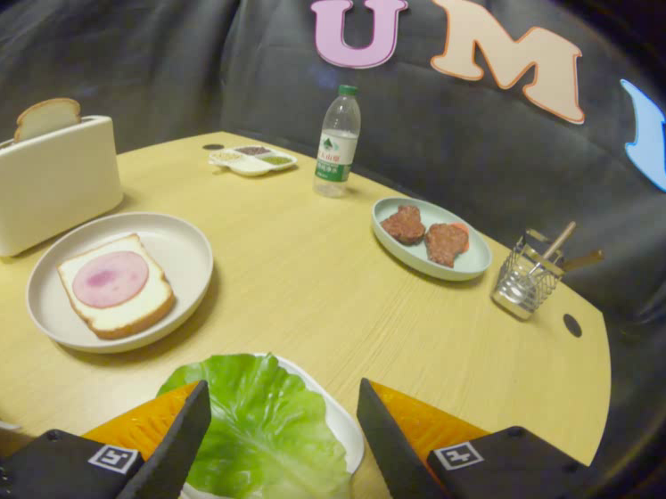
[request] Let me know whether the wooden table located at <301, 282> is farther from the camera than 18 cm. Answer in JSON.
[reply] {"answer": true}
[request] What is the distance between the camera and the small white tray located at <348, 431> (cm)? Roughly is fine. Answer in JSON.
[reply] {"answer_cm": 18}
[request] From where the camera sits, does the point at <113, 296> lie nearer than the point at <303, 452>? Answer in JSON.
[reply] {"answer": false}
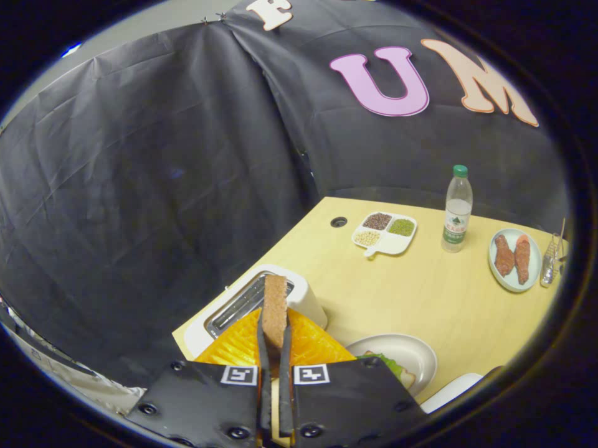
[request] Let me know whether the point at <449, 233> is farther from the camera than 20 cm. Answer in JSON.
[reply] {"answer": true}
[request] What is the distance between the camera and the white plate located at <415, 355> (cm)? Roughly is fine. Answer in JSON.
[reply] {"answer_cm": 22}
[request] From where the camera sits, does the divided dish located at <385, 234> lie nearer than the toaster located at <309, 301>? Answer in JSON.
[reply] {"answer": false}
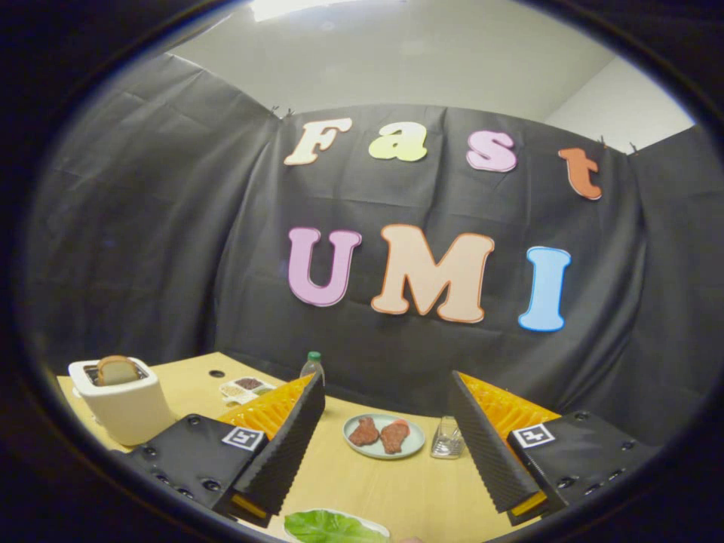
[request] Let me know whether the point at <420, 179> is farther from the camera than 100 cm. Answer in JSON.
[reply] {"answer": false}
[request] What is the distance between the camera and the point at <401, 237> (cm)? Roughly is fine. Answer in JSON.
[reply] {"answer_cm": 77}
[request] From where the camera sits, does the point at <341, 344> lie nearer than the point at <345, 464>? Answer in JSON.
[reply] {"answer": false}
